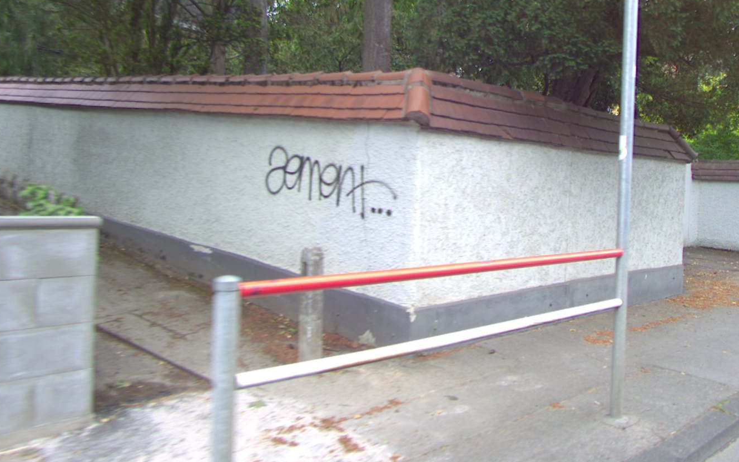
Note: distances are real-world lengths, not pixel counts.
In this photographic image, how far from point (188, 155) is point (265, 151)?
4.45 ft

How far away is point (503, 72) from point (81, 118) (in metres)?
6.12

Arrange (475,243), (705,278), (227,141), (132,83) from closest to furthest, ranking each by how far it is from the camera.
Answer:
(475,243)
(227,141)
(132,83)
(705,278)

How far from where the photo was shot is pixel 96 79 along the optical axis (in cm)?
802

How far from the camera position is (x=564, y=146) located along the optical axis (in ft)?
18.1

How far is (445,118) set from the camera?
438 cm

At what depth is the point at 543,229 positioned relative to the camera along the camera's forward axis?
5.45m

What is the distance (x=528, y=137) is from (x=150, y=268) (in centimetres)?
451

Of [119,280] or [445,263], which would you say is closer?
[445,263]

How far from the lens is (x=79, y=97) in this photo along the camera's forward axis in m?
7.91

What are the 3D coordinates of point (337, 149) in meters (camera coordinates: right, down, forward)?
(-0.28, -0.69, 4.86)

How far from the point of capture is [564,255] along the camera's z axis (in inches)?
225

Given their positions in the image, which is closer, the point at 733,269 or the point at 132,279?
the point at 132,279

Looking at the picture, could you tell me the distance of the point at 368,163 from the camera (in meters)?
4.62

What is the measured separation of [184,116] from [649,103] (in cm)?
1584

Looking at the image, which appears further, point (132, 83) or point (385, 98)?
point (132, 83)

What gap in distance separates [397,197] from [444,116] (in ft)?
2.44

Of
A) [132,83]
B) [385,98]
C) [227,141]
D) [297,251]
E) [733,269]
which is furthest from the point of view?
[733,269]

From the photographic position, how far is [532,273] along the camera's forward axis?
5382 mm

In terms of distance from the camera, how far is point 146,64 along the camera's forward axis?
25.0 ft

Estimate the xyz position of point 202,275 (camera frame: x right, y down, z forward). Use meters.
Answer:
(-1.83, 0.47, 6.26)

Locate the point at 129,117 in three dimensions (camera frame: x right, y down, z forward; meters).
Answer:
(-3.06, -1.41, 7.22)

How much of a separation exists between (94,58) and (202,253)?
3579mm
